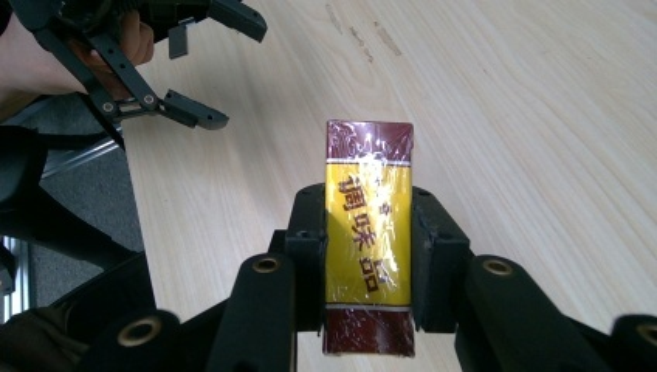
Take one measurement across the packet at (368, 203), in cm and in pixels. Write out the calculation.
True size ~ 6.0 cm
Endpoints: (368, 123), (368, 352)
Size in the image = 352 - 123 = 229 px
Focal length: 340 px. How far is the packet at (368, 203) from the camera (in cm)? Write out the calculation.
Depth = focal length * true size / size in the image = 340 * 6.0 / 229 = 8.9 cm
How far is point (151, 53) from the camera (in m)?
0.257
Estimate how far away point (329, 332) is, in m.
0.084
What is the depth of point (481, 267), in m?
0.069
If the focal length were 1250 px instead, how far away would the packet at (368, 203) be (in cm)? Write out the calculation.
Depth = focal length * true size / size in the image = 1250 * 6.0 / 229 = 32.8 cm
